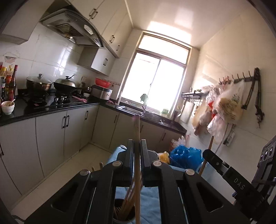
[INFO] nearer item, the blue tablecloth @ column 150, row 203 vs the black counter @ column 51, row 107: the blue tablecloth
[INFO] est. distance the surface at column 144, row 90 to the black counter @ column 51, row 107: 176.2 cm
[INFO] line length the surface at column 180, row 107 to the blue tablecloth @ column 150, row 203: 185.2 cm
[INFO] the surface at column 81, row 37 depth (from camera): 89.1 cm
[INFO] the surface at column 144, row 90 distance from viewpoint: 216.0 cm
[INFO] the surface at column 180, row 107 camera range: 191.4 cm
